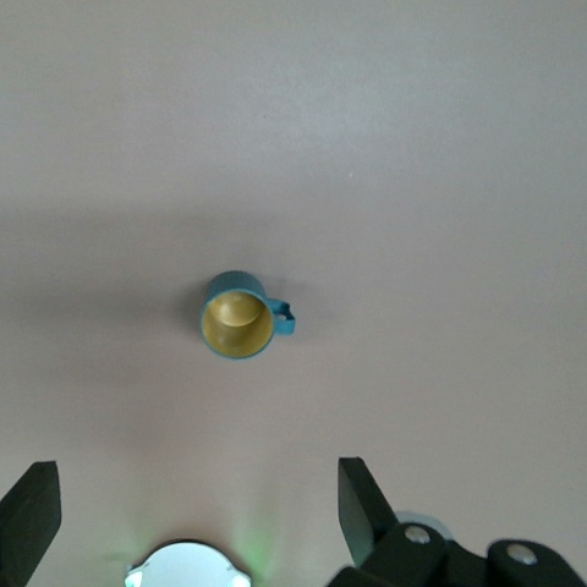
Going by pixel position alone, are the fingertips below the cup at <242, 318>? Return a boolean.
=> True.
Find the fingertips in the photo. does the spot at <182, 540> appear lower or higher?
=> In the photo, the spot at <182, 540> appears lower than the fingertips.
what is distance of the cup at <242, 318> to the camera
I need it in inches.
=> 23.5in from the camera.
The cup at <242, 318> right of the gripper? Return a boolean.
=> true
